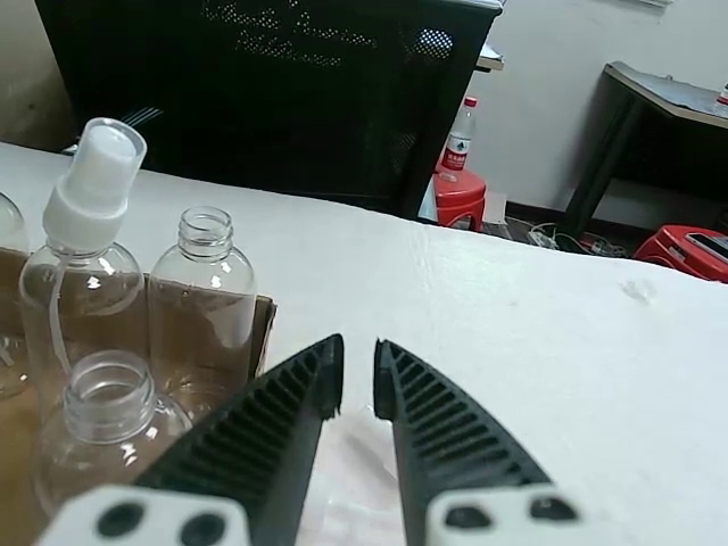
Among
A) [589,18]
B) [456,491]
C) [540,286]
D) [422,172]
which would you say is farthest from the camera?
[589,18]

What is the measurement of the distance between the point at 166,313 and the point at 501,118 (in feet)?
7.146

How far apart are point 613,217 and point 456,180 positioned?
0.999 metres

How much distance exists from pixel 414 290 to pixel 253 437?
0.304 metres

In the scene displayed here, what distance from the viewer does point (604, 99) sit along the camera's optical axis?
211.5 centimetres

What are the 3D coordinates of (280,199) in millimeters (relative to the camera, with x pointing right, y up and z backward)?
(-81, 66, -454)

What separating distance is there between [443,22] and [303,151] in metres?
0.230

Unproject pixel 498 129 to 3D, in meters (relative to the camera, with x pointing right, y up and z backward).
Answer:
(0.545, 0.622, -2.211)

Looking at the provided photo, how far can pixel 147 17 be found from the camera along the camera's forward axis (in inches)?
20.58

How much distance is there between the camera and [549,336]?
385 mm

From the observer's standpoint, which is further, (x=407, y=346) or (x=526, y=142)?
(x=526, y=142)

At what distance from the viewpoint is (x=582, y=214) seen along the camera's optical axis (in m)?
2.222

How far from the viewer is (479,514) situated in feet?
0.252

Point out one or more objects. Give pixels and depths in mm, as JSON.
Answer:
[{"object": "neighbour bottle", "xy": [206, 300], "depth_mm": 209}]

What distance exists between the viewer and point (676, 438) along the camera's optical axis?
1.069 feet

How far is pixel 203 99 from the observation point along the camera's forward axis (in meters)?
0.594

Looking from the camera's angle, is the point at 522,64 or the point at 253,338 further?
the point at 522,64

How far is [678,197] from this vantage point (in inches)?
85.67
